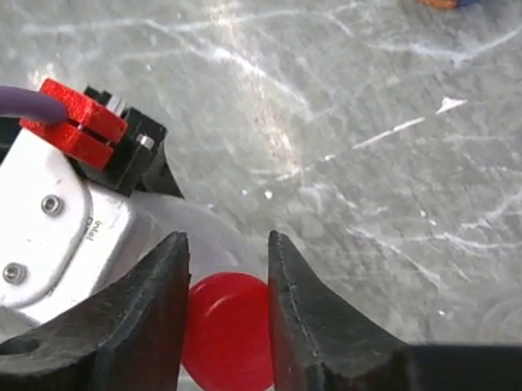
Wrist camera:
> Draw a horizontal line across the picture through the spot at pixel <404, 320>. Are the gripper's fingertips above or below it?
above
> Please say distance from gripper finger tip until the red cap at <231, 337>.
roughly 2.3 cm
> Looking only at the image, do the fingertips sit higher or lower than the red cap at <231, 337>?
higher
